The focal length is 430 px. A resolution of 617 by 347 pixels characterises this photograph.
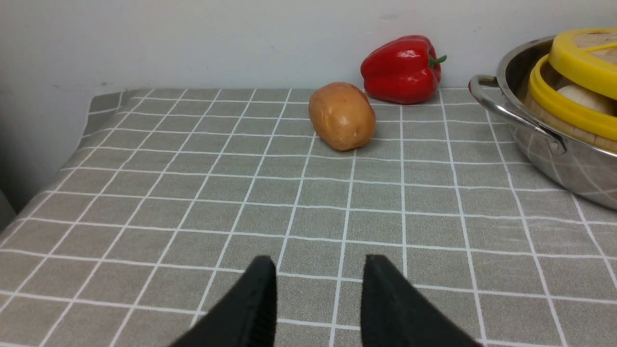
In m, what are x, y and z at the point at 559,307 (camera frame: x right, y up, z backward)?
(0.156, -0.081, -0.275)

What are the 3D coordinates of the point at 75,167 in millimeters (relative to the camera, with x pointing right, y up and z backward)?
(-228, 11, -425)

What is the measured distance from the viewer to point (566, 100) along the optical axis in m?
0.342

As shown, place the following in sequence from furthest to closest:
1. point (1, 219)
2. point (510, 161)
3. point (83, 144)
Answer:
1. point (1, 219)
2. point (83, 144)
3. point (510, 161)

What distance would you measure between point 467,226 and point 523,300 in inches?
2.83

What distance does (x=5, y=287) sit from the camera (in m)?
0.307

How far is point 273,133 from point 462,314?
0.270 metres

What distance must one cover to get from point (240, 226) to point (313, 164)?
103 millimetres

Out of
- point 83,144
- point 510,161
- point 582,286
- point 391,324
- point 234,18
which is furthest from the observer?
point 234,18

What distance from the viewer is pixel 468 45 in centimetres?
52.4

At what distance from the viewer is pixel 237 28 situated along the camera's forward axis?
53.1 cm

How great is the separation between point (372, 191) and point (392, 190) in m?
0.017

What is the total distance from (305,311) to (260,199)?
12.2cm

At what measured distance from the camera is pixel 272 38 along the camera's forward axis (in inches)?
21.09

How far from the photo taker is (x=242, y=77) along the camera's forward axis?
571 millimetres

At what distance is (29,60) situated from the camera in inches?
22.97

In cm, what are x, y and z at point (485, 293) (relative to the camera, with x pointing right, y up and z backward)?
(11.4, -7.5, -28.5)

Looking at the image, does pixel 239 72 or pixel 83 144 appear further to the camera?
pixel 239 72

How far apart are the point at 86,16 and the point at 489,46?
19.41 inches

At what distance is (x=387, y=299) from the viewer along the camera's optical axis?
0.090 metres

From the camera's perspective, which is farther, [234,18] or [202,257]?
[234,18]

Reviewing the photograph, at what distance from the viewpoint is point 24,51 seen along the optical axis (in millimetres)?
576

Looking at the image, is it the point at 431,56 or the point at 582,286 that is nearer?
the point at 582,286
